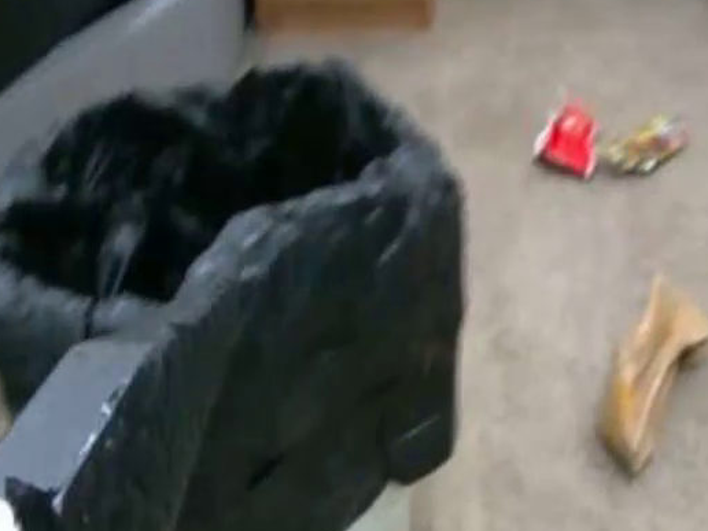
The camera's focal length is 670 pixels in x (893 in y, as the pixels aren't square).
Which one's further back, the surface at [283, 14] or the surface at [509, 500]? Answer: The surface at [283, 14].
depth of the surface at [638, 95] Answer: ~118.1 centimetres.
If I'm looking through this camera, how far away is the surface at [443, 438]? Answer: ~41.2 centimetres.
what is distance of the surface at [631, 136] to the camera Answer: ~103.0 centimetres.
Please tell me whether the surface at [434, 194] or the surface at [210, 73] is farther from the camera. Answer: The surface at [210, 73].
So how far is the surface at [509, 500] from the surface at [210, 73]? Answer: ~90.6 centimetres.
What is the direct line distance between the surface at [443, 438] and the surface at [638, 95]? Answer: ~95.3 centimetres.
